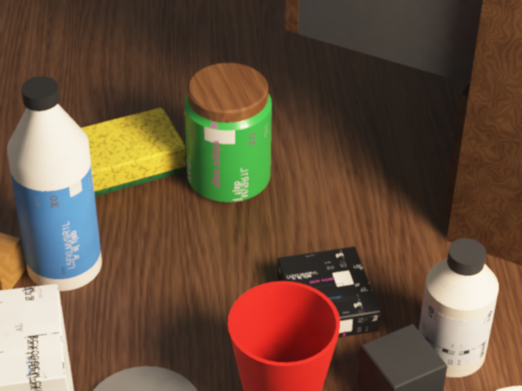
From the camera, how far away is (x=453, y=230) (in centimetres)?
118.5

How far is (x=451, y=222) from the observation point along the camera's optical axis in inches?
46.45

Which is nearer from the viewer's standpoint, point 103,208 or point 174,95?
point 103,208

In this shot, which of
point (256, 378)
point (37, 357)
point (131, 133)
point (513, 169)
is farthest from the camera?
point (131, 133)

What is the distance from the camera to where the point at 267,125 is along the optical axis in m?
1.19

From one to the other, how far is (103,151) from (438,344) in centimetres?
39.1

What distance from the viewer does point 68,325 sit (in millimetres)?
1116

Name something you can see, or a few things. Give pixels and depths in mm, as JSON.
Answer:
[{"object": "sponge", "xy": [134, 151], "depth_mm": 1239}, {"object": "block", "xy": [400, 363], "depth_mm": 1021}]

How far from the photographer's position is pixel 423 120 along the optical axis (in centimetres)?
132.9

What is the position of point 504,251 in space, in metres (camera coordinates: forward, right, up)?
(1.172, 0.225, -0.052)

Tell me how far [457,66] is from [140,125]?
34.4cm

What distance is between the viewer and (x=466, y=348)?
1051mm

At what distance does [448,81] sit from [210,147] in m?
0.33

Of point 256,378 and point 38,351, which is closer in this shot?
point 38,351

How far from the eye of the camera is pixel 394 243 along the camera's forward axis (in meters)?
1.19

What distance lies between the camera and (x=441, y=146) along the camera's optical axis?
1.30m

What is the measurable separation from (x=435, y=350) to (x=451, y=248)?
0.284 ft

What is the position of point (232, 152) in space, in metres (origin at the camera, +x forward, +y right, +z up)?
(1.183, -0.026, 0.040)
